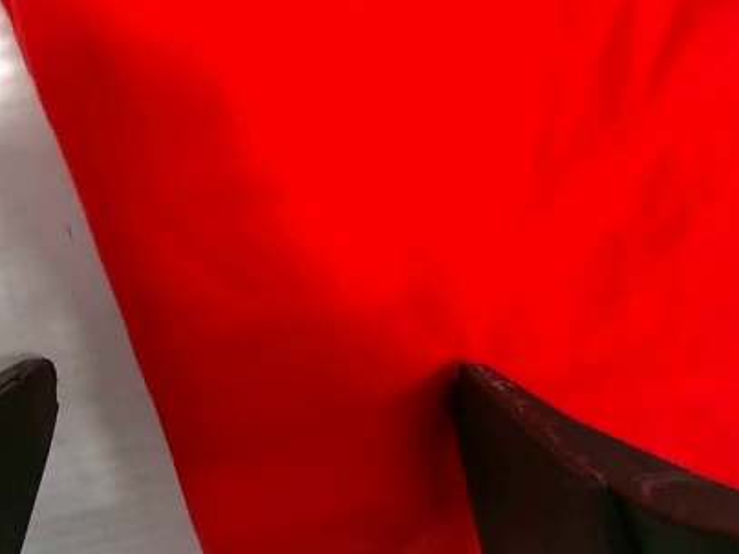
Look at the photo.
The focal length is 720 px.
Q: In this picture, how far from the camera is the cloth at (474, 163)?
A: 6.0 inches.
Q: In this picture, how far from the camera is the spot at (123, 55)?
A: 4.5 inches.
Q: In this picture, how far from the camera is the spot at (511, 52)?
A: 5.9 inches.
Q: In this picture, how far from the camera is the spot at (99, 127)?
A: 4.6 inches.
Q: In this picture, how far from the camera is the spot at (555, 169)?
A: 6.3 inches.
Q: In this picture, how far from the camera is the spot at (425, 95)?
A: 5.7 inches.
